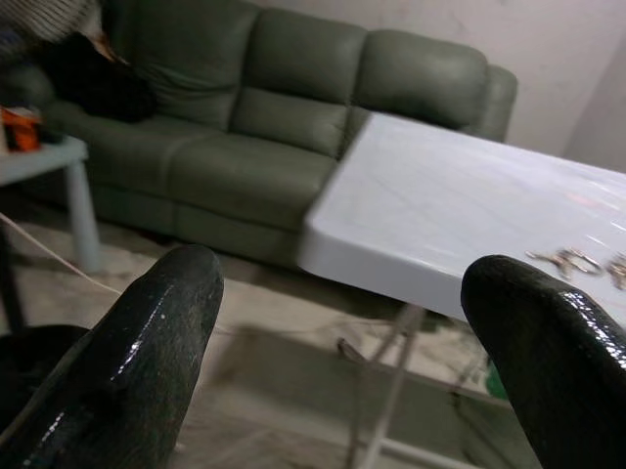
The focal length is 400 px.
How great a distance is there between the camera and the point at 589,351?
6.3 cm

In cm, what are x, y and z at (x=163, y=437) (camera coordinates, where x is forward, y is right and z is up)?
(7.0, -2.7, -3.6)

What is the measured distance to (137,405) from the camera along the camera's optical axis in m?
0.06

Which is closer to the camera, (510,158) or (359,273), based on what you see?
(359,273)

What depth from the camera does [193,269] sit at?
85mm

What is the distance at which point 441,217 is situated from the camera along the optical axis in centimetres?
46.2

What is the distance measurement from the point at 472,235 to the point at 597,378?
0.39m

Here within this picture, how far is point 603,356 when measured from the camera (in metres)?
0.06

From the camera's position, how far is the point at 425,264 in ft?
1.15

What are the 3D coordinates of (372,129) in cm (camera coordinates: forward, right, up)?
(82.5, 11.0, 21.6)

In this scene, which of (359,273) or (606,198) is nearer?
(359,273)

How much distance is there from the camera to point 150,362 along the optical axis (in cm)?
6.2

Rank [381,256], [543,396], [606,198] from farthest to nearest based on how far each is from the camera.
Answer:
[606,198] → [381,256] → [543,396]

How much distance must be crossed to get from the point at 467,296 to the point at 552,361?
32mm

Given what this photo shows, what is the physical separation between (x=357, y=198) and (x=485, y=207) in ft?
0.64

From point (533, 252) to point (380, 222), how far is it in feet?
0.55

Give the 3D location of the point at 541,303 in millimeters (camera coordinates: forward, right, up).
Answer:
(75, 42, -13)

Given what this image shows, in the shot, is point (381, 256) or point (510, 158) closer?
point (381, 256)

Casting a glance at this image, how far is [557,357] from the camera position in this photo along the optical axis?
0.07 metres

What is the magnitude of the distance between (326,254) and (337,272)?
20mm

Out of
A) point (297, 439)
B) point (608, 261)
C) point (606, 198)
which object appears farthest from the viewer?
point (297, 439)

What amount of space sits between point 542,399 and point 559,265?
0.39 metres

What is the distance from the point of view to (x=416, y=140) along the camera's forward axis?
32.37 inches
